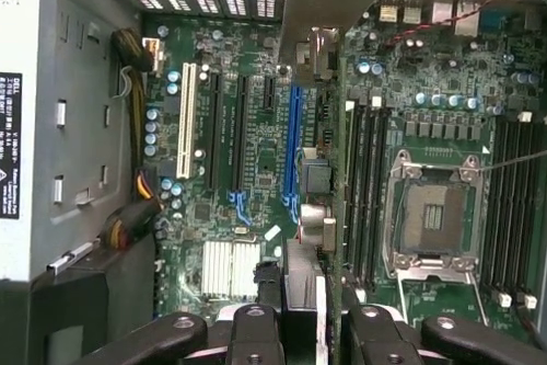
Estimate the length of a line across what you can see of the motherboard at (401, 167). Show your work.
Real size: about 31.6 cm
Edges: (147, 157), (544, 174)
Size in pixels = sqrt((544 - 147)^2 + (174 - 157)^2) = 397 px
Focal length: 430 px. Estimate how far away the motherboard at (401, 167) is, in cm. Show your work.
Distance from the camera = focal length * real size / size in pixels = 430 * 31.6 / 397 = 34.2 cm
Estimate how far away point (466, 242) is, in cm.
34.4
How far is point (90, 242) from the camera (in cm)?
26.0
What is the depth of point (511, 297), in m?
0.336
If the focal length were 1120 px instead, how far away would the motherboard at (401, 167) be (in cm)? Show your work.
Distance from the camera = focal length * real size / size in pixels = 1120 * 31.6 / 397 = 89.1 cm
